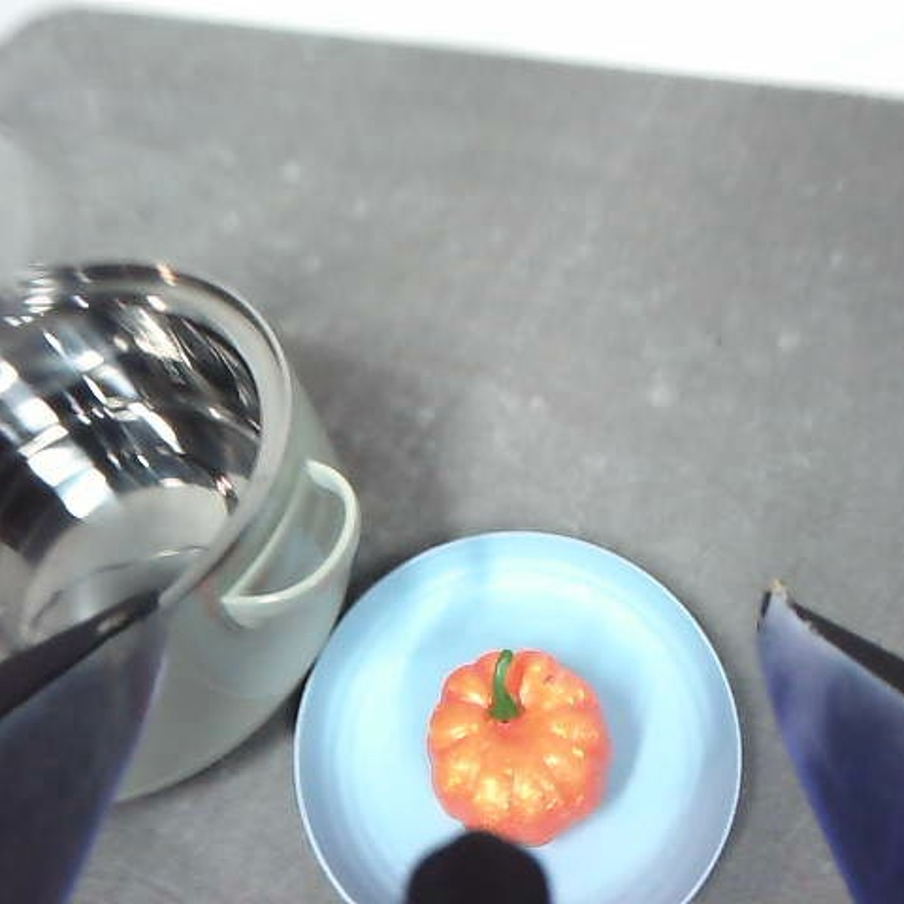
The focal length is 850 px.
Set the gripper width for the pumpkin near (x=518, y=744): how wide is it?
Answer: Approx. 7.4 centimetres
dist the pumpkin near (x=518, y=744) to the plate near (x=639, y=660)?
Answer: Approx. 9.5 centimetres
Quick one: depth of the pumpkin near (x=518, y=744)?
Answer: Approx. 34.5 centimetres
